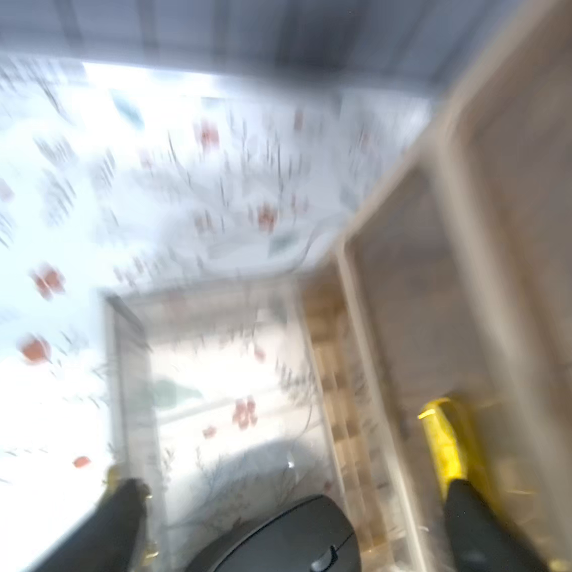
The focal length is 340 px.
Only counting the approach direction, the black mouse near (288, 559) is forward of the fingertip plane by 3.3 centimetres.
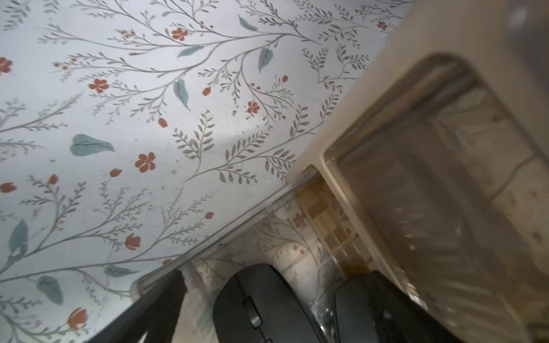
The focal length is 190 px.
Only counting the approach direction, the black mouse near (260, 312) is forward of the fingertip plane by 1.6 centimetres.
